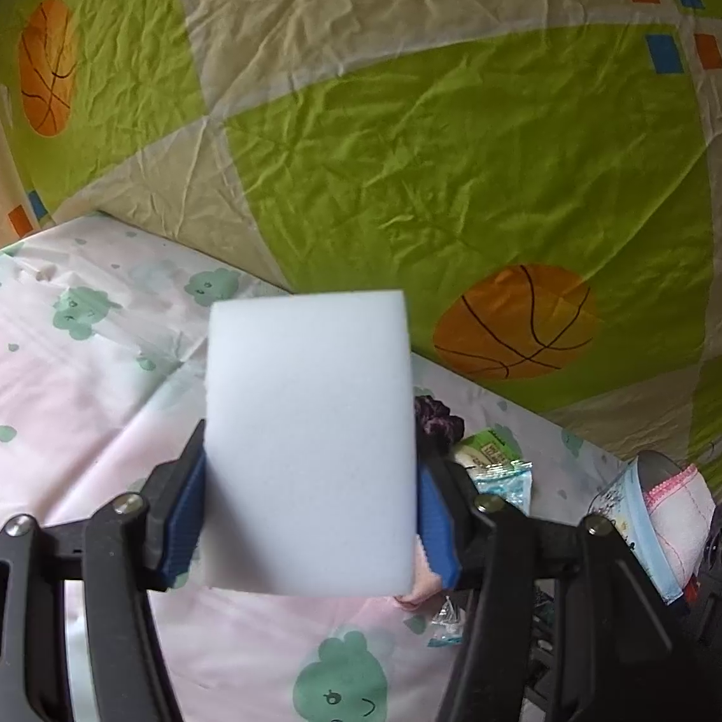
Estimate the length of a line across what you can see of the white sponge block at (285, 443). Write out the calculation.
Physical size ≈ 5.6 cm
Edges: (204, 443), (414, 443)
Apparent size = 414 − 204 = 210 px
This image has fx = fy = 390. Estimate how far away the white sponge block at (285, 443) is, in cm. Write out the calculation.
Distance from the camera = focal length × physical size / apparent size = 390 × 5.6 / 210 = 10.4 cm
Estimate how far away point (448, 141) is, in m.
0.245
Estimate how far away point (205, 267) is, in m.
0.365
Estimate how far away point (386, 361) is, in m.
0.102
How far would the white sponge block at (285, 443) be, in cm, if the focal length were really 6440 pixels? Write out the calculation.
Distance from the camera = focal length × physical size / apparent size = 6440 × 5.6 / 210 = 171.7 cm
